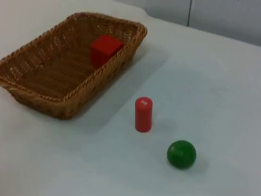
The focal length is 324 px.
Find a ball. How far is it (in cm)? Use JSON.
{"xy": [181, 154], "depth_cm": 48.3}
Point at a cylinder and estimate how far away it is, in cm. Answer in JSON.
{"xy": [143, 114], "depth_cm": 52.8}
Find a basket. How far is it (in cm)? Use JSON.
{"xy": [27, 94], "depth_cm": 54.7}
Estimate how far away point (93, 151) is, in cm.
53.8
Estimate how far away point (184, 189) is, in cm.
48.1
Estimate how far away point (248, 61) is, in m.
0.694
